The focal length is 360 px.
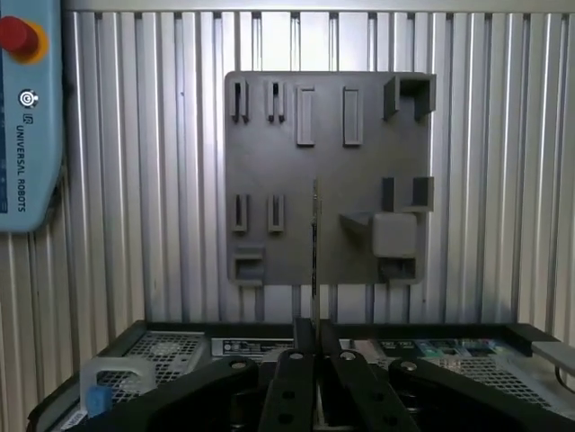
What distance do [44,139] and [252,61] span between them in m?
0.210

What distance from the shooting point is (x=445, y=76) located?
370 millimetres

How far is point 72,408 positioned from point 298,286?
0.721 feet

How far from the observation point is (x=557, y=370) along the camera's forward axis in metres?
0.327

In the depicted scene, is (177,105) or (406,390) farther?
(177,105)

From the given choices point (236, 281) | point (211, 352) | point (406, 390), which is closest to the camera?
point (406, 390)

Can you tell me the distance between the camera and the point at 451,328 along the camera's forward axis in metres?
0.365

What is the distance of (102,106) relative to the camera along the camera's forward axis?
36.1 centimetres

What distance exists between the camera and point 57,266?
36.9cm

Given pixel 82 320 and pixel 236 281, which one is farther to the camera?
pixel 82 320

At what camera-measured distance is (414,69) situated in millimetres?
365

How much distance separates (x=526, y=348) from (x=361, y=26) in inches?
13.95

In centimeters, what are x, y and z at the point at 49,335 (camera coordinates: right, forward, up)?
(-25.4, 37.4, -12.3)

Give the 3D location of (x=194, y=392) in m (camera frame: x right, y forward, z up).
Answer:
(-0.023, 0.086, -0.042)

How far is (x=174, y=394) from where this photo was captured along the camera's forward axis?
0.085m

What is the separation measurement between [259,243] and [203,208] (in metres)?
0.069

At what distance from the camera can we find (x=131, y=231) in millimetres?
368
